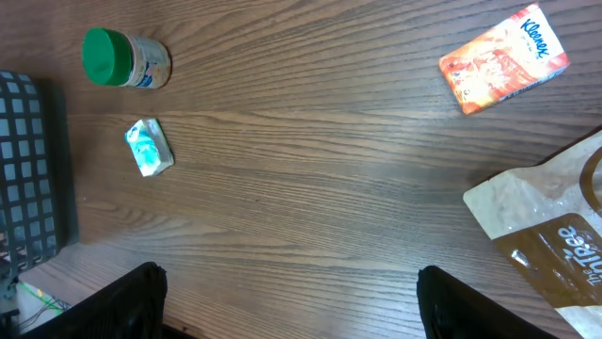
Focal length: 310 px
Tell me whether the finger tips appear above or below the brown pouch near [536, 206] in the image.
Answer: In the image, the finger tips are below the brown pouch near [536, 206].
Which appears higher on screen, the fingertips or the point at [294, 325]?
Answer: The fingertips are higher in the frame.
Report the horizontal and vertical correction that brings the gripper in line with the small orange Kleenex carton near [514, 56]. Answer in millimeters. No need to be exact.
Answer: The offset is 163 mm right and 53 mm up.
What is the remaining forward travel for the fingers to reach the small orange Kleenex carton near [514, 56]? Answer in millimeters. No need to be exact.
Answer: The small orange Kleenex carton near [514, 56] is 172 mm ahead.
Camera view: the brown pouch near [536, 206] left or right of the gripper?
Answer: I'd say right.
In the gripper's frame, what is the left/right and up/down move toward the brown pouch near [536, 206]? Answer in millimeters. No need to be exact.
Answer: To center the brown pouch near [536, 206] on the tool axis, the gripper moves 177 mm right and 48 mm down.
